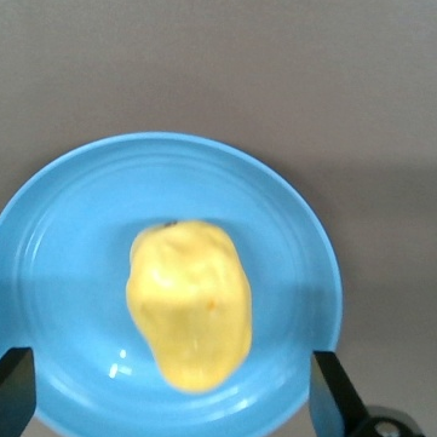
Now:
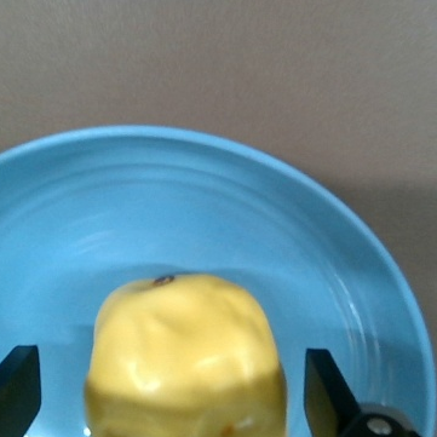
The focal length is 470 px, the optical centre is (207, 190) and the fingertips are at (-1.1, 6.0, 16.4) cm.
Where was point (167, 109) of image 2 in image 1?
[167, 118]
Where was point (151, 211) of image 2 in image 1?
[160, 183]
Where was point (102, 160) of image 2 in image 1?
[127, 152]
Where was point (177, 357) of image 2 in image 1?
[180, 265]
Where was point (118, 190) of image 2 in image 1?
[137, 171]
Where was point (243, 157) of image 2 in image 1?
[216, 148]
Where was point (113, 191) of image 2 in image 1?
[135, 172]
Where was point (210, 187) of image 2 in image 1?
[196, 167]
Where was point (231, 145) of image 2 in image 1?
[208, 142]
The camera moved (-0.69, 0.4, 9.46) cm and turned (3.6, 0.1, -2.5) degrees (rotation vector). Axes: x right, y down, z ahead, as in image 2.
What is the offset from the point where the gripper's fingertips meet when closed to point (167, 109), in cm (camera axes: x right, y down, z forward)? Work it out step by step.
Same point in image 1: (167, 118)
Lens distortion: small
With the camera's turn undone = (167, 118) rotated by (-3.6, -0.1, 2.5) degrees = (169, 146)
Disparity in y = 146 - 109 = 37 px
Pixels from centre = 146 - 190 = -44 px
Depth = (focal length * move down - pixels from centre * move ahead) / disparity = (470 * 0.4 - (-44) * 9.46) / 37 = (188 - (-416.24)) / 37 = 604.24 / 37 = 16.3 cm
Right of the camera = (x - centre x) * depth / focal length = (167 - 207) * 16.3 / 470 = -1.4 cm
Down from the camera = (y - centre y) * depth / focal length = (109 - 190) * 16.3 / 470 = -2.8 cm
From the fingertips = (right, down, depth) - fingertips = (-1.4, -2.8, 16.3) - (-1.1, 6.0, 16.4) = (-0.3, -8.8, -0.1) cm
Would closing now pinch that exact spot? no
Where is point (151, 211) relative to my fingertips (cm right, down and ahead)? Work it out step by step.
Same point in image 1: (160, 183)
Lens distortion: small
With the camera's turn undone = (160, 183) rotated by (-3.6, -0.1, 2.5) degrees = (159, 210)
Disparity in x = 159 - 151 = 8 px, too small to triangulate
Depth ~ 16.6 cm
Right of the camera = (x - centre x) * depth / focal length = (151 - 207) * 16.6 / 470 = -2.0 cm
Down from the camera = (y - centre y) * depth / focal length = (211 - 190) * 16.6 / 470 = 0.7 cm
From the fingertips = (right, down, depth) - fingertips = (-2.0, 0.7, 16.6) - (-1.1, 6.0, 16.4) = (-0.9, -5.3, 0.2) cm
Would closing now pinch that exact spot? no
